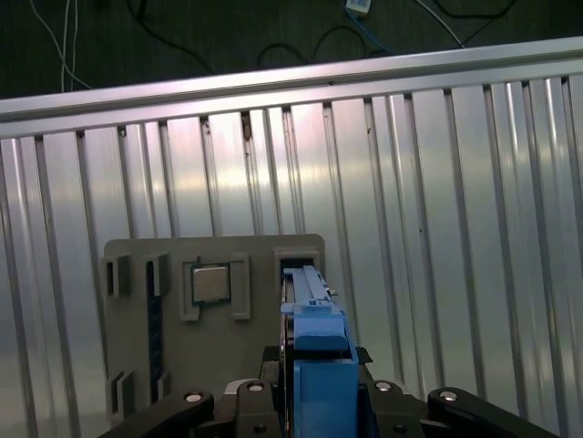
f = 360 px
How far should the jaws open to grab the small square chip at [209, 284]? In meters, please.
For the small square chip at [209, 284], the width is 0.033m.
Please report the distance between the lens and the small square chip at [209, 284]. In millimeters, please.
The small square chip at [209, 284] appears at a camera distance of 328mm.
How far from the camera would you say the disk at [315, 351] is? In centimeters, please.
From the lens, the disk at [315, 351] is about 12.2cm away.
